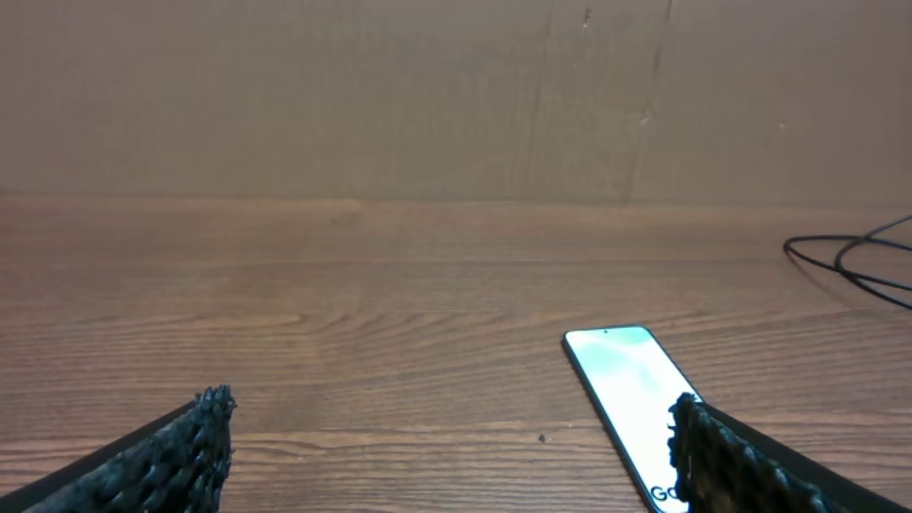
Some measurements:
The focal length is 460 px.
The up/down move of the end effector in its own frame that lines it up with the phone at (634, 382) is 15cm down.
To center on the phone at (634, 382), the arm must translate right.
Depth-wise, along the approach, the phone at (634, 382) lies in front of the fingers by 19cm.
